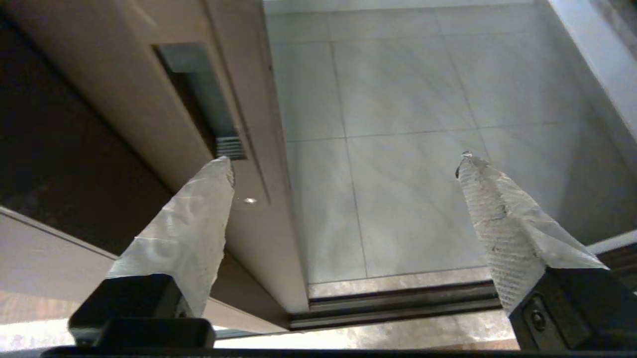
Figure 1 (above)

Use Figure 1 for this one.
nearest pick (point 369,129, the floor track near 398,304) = The floor track near 398,304.
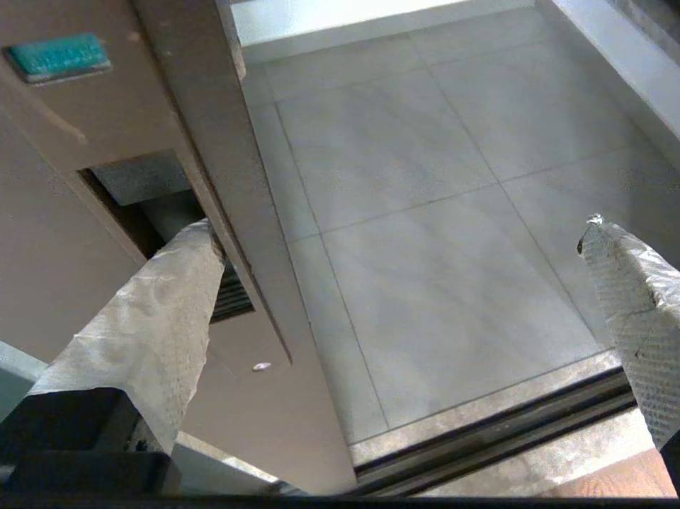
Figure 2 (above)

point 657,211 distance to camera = 1.32 metres.
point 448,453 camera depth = 1.04 metres.
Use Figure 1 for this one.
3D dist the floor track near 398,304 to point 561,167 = 0.90 metres.
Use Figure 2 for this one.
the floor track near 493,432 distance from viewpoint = 1.05 metres.
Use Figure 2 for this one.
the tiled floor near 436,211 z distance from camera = 1.34 metres.
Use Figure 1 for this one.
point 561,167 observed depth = 1.31 metres.
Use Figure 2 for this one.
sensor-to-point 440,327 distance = 1.19 metres.
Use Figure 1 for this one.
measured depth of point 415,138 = 1.34 metres.
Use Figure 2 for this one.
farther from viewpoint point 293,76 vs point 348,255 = Point 293,76.
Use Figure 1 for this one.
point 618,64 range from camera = 1.36 metres.
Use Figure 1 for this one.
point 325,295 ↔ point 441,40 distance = 1.30 metres.
